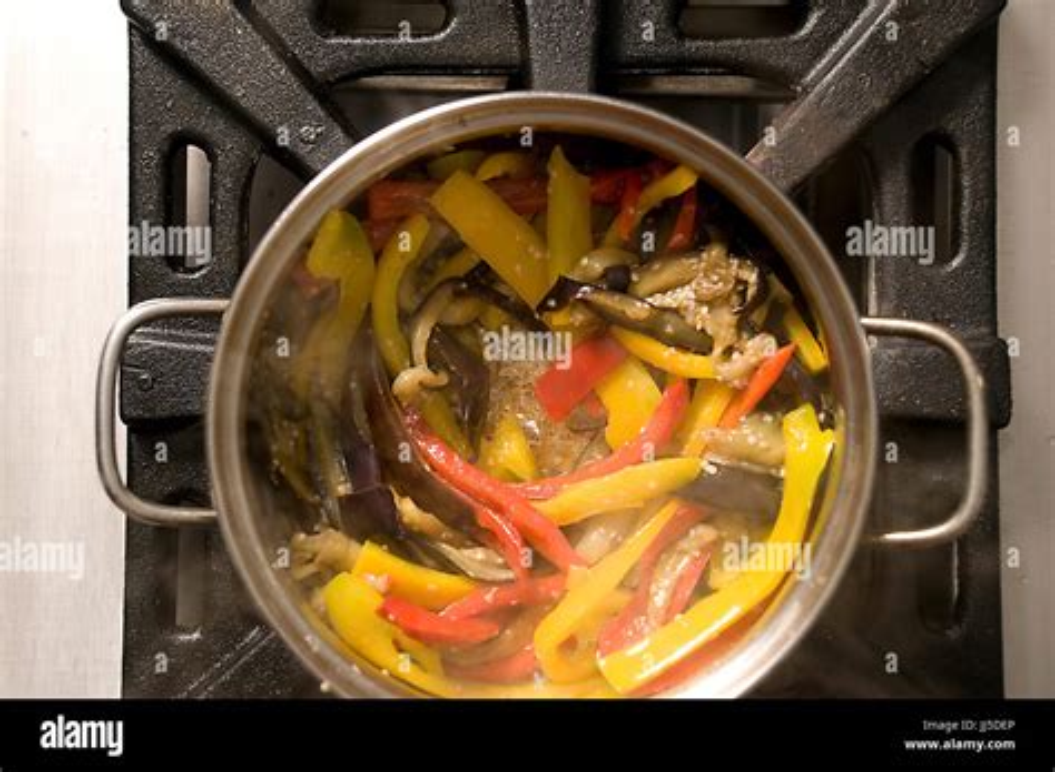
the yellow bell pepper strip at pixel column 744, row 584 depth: 62.2 cm.
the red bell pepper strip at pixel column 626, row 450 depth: 63.8 cm.
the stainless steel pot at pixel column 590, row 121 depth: 59.0 cm.
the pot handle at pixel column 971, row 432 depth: 60.6 cm.
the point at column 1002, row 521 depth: 66.2 cm.
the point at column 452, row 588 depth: 63.1 cm.
